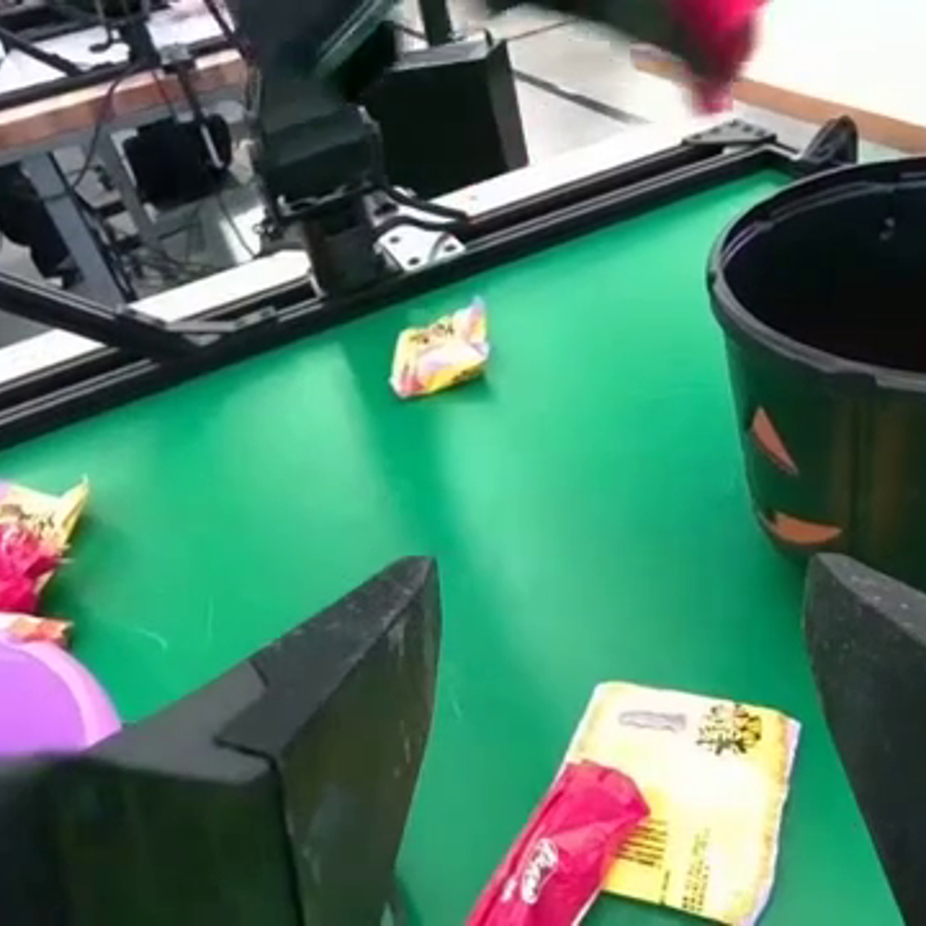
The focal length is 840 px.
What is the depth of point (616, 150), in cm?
78.3
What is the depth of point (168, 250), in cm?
286.3
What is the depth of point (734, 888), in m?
0.260
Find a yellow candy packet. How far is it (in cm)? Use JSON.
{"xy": [441, 351], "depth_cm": 53.4}
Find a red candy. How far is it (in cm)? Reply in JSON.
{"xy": [590, 811], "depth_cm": 27.1}
